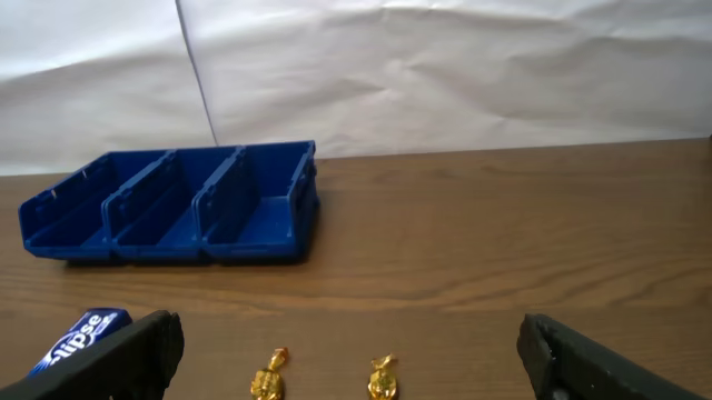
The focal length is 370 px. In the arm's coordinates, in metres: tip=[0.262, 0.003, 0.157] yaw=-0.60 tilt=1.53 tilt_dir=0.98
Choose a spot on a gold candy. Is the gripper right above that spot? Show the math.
Gold candy: pixel (268, 383)
Where the gripper would land: below the picture
Error right in the picture: about -0.080 m
Error up in the picture: about 0.090 m
Picture right, in the arm's axes = (cos(yaw), sin(yaw)) = (cos(-0.60), sin(-0.60)) = (0.825, -0.565)
Picture up, in the arm's axes = (-sin(yaw), cos(yaw)) = (0.565, 0.825)
Move = error right * picture right + error up * picture up = -0.080 * (0.825, -0.565) + 0.090 * (0.565, 0.825) = (-0.015, 0.119) m
New position = tip + move = (0.262, 0.003) + (-0.015, 0.119) = (0.247, 0.122) m
Length of the move = sqrt((-0.015)^2 + 0.119^2) = 0.120 m
Lined up (within 0.02 m)? 0.120 >= 0.02, so no
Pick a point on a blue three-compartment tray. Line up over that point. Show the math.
Blue three-compartment tray: pixel (218, 203)
Where the gripper would land: below the picture
Error right in the picture: about -0.163 m
Error up in the picture: about 0.267 m
Picture right, in the arm's axes = (cos(yaw), sin(yaw)) = (cos(-0.60), sin(-0.60)) = (0.825, -0.565)
Picture up, in the arm's axes = (-sin(yaw), cos(yaw)) = (0.565, 0.825)
Move = error right * picture right + error up * picture up = -0.163 * (0.825, -0.565) + 0.267 * (0.565, 0.825) = (0.016, 0.312) m
New position = tip + move = (0.262, 0.003) + (0.016, 0.312) = (0.278, 0.315) m
Length of the move = sqrt(0.016^2 + 0.312^2) = 0.312 m
Lined up before moving (within 0.02 m)? 0.312 >= 0.02, so no
